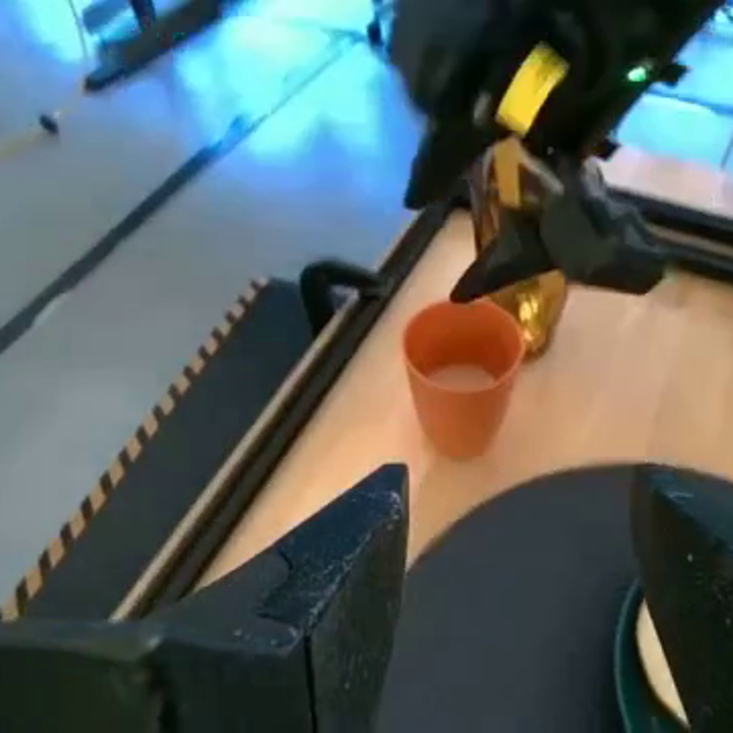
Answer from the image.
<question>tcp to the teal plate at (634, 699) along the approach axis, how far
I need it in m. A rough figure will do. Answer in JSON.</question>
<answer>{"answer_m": 0.18}</answer>
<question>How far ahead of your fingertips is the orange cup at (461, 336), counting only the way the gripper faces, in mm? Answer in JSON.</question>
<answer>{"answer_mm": 344}</answer>
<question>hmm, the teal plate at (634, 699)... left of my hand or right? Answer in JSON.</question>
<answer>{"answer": "right"}</answer>
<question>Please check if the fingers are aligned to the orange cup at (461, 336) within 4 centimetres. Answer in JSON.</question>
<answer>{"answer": false}</answer>
